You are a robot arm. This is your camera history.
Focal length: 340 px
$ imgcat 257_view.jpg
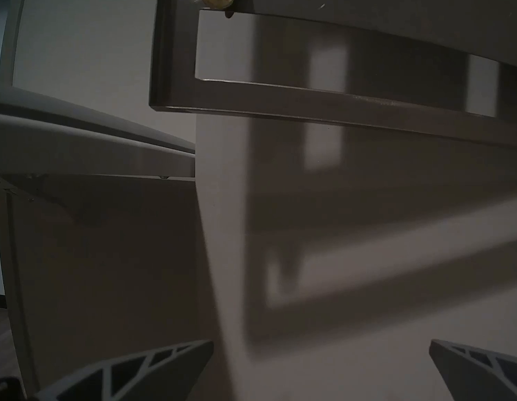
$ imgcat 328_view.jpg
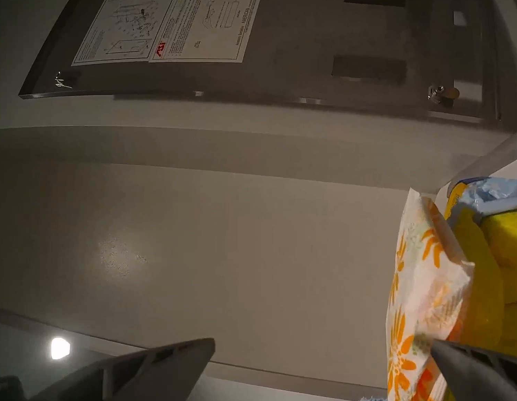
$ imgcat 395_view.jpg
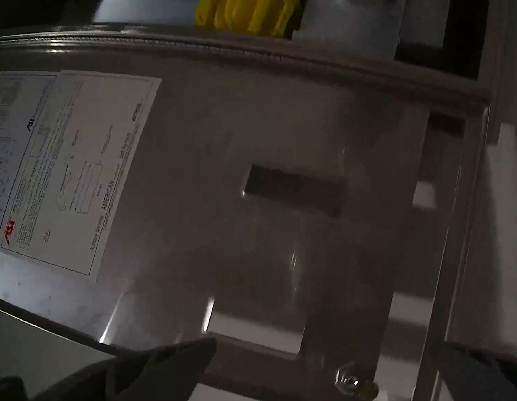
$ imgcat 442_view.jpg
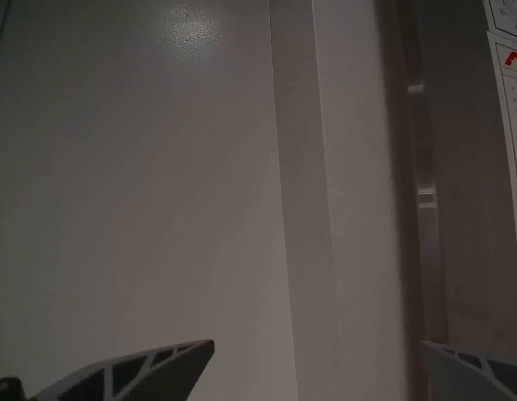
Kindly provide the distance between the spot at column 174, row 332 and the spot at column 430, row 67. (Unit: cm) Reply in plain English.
I'd say 43.5 centimetres.

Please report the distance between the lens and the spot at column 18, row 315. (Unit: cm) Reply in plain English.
The spot at column 18, row 315 sits about 44.5 centimetres away.

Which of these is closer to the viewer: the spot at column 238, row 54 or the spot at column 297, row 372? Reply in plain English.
That would be the spot at column 297, row 372.

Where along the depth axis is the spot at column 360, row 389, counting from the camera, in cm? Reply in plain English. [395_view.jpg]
Its depth is about 23.9 centimetres.

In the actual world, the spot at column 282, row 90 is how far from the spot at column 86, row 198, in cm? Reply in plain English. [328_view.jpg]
Looks like 70.0 centimetres.

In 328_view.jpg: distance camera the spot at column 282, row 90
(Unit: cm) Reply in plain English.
Close to 41.7 centimetres.

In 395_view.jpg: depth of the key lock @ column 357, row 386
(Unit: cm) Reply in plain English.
It's about 24.0 centimetres away.

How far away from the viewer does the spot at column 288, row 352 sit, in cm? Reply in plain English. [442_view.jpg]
Looks like 44.6 centimetres.

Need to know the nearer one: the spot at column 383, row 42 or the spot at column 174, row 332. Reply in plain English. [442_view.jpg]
Going with the spot at column 383, row 42.

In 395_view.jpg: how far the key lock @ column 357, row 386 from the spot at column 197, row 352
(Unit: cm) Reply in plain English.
approx 19.8 centimetres

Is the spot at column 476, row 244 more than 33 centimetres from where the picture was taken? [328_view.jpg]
no

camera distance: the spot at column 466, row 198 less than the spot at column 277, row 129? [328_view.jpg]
yes

